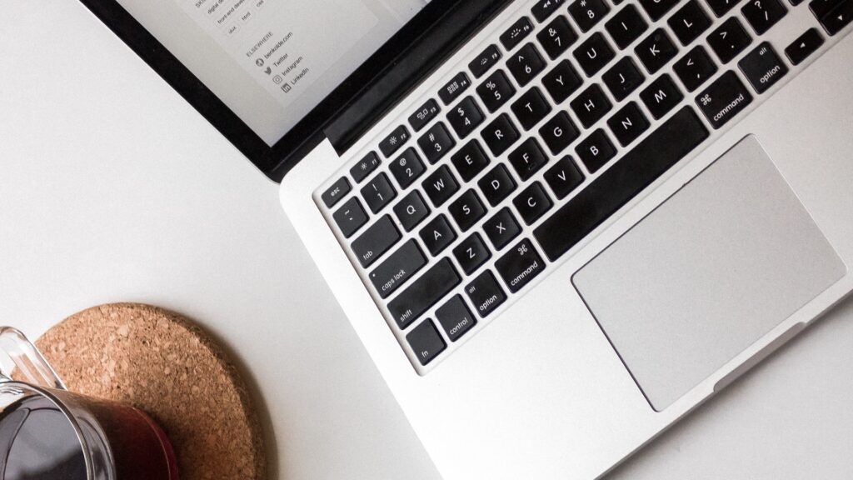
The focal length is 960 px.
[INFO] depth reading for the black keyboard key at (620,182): 0.447 m.
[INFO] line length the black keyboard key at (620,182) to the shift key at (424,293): 0.106 m.
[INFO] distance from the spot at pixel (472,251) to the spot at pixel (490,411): 0.078 m.
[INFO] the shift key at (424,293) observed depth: 0.460 m.
